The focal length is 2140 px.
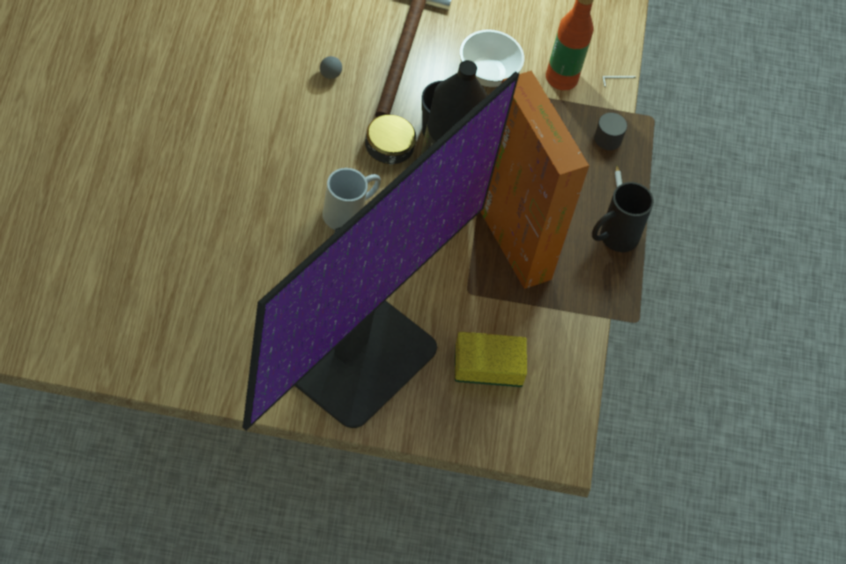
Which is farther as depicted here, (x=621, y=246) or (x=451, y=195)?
(x=621, y=246)

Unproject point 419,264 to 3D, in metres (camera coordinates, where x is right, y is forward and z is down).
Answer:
(-0.006, 3.333, -0.027)

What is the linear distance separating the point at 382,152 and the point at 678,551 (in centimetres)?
97.4

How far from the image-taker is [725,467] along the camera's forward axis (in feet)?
13.394

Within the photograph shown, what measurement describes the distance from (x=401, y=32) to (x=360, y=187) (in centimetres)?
39.7

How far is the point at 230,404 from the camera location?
3330 millimetres

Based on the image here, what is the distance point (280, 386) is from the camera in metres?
3.152

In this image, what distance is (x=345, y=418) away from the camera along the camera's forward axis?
3.332m

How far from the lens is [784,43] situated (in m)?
4.688

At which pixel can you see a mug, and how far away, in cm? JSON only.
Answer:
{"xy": [346, 196], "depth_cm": 355.8}

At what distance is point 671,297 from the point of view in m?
4.281

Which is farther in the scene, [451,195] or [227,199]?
[227,199]

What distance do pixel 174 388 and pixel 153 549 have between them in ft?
1.971

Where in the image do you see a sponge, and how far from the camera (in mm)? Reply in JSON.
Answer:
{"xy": [490, 359], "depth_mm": 3388}

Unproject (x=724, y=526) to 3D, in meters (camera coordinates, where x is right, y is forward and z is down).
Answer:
(0.566, 4.012, 0.458)

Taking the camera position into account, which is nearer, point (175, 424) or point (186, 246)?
point (186, 246)

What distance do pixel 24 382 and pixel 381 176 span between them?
703mm

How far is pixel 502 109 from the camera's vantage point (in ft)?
10.442

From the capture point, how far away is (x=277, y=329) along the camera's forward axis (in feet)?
9.766
